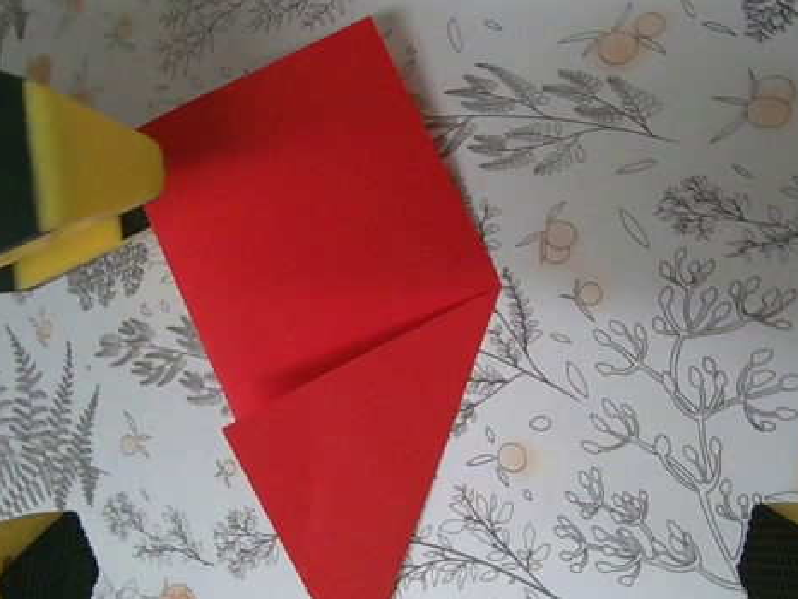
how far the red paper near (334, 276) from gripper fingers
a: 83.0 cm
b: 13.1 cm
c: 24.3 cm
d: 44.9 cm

b

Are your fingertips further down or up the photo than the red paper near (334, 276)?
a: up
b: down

b

